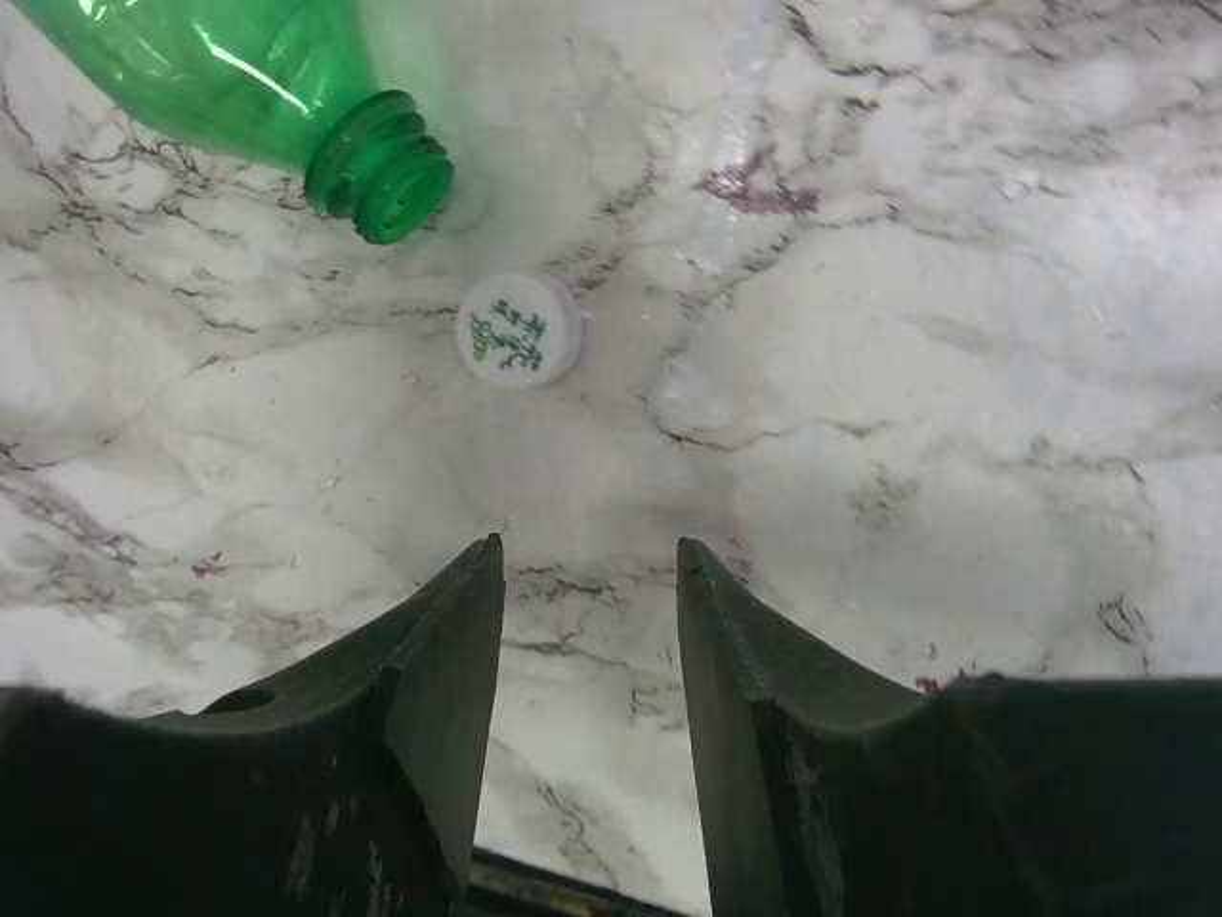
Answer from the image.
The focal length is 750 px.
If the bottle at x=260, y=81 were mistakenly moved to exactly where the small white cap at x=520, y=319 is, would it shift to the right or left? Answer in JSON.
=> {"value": "right"}
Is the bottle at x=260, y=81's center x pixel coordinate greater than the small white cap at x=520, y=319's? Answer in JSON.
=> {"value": "no"}
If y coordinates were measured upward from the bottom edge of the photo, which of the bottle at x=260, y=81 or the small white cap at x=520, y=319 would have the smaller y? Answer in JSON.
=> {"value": "the small white cap"}
